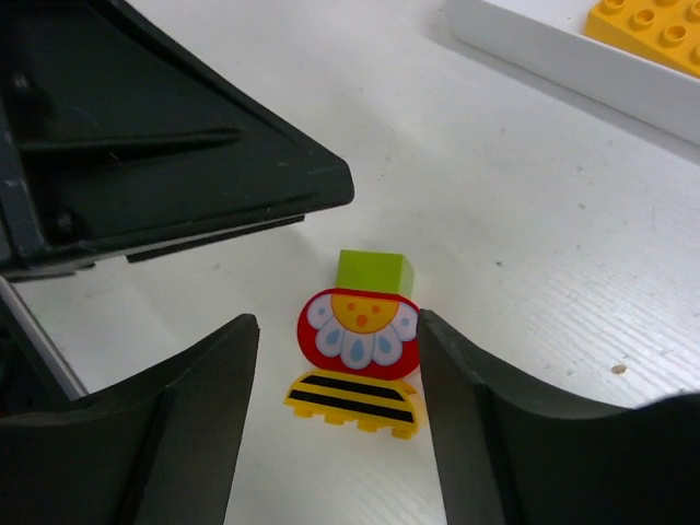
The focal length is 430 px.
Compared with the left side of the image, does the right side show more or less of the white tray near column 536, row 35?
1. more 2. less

1

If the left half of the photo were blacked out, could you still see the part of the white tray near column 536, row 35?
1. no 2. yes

2

